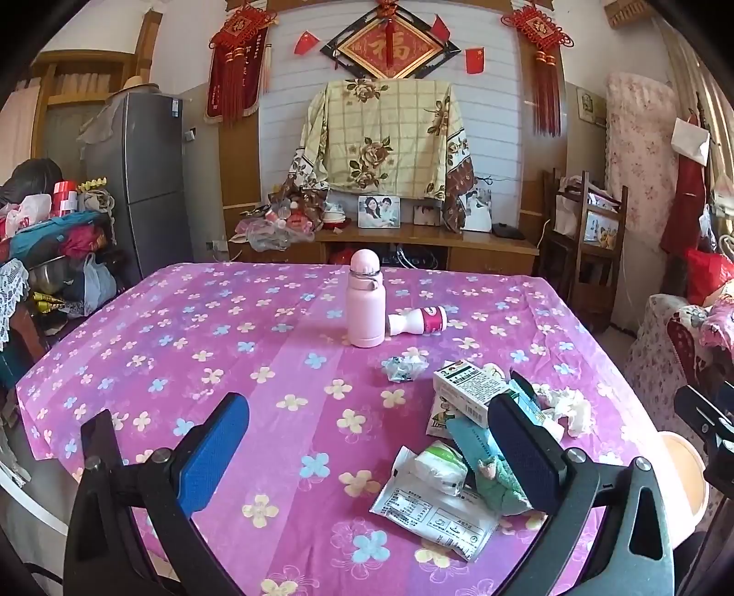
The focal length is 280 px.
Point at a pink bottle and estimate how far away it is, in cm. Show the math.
Pixel: (365, 290)
Endpoints: (366, 249), (366, 347)
Apparent size = 347 - 249 = 98 px
Physical size ~ 17.0 cm
Distance from the camera = focal length * physical size / apparent size = 280 * 17.0 / 98 = 48.6 cm
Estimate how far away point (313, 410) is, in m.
0.369
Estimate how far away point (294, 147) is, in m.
1.564
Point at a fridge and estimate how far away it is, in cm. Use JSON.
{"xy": [151, 176], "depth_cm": 116.9}
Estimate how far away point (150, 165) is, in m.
1.135
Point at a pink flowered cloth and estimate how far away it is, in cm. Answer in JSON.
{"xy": [195, 333], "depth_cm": 53.5}
